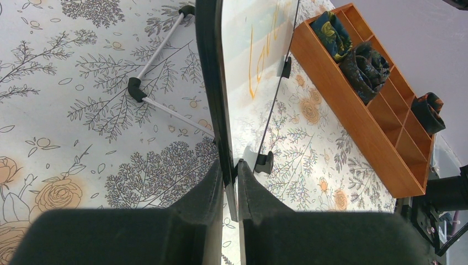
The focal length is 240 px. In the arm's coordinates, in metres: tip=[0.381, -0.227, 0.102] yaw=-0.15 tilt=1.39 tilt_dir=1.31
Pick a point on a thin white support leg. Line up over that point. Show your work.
Thin white support leg: pixel (160, 47)
Where the gripper would land: (180, 195)
Error right in the picture ≈ -0.044 m
Error up in the picture ≈ 0.158 m
Picture right, in the arm's axes = (cos(yaw), sin(yaw)) = (cos(-0.15), sin(-0.15)) = (0.989, -0.149)
Picture up, in the arm's axes = (-sin(yaw), cos(yaw)) = (0.149, 0.989)
Move = error right × picture right + error up × picture up = -0.044 × (0.989, -0.149) + 0.158 × (0.149, 0.989) = (-0.020, 0.163) m
Target = tip + move = (0.381, -0.227) + (-0.020, 0.163) = (0.361, -0.064) m
Distance to move = √((-0.020)² + 0.163²) = 0.164 m
Already lined up (within 0.02 m)? 0.164 ≥ 0.02, so no
